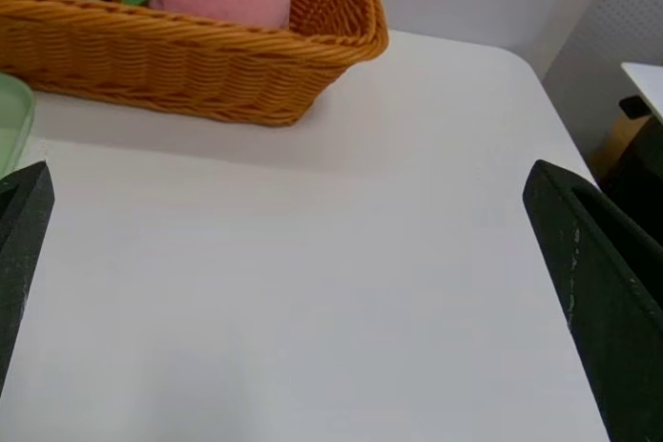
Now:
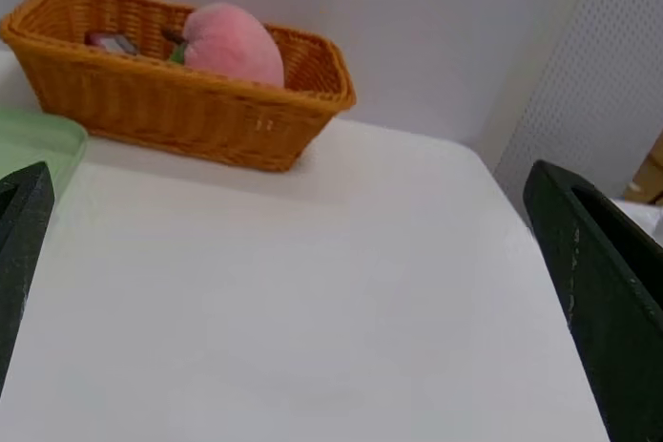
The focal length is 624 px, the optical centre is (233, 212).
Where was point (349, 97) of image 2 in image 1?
[379, 38]
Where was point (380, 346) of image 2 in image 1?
[419, 408]
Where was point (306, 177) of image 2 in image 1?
[321, 127]
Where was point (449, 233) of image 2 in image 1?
[499, 198]
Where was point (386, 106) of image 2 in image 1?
[419, 7]
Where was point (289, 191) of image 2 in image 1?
[299, 153]
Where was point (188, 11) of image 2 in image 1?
out of view
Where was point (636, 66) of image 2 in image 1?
out of view
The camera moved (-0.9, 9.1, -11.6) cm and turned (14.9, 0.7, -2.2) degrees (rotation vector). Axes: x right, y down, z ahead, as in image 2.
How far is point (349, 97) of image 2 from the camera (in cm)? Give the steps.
Match in image 1: (379, 38)
Lens distortion: small
With the camera's turn undone = (379, 38) rotated by (-14.9, -0.7, 2.2) degrees = (369, 210)
Disparity in y = 210 - 97 = 113 px
Pixels from centre = 210 - 212 = -2 px
Depth = (focal length * move down - pixels from centre * move ahead) / disparity = (624 * 9.1 - (-2) * (-11.6)) / 113 = (5678.4 - 23.2) / 113 = 5655.2 / 113 = 50.0 cm
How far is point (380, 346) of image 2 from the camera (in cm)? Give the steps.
Match in image 1: (419, 408)
Lens distortion: small
With the camera's turn undone = (419, 408) rotated by (-14.9, -0.7, 2.2) degrees = (422, 614)
Disparity in y = 614 - 346 = 268 px
Pixels from centre = 614 - 212 = 402 px
Depth = (focal length * move down - pixels from centre * move ahead) / disparity = (624 * 9.1 - 402 * (-11.6)) / 268 = (5678.4 - (-4663.2)) / 268 = 10341.6 / 268 = 38.6 cm
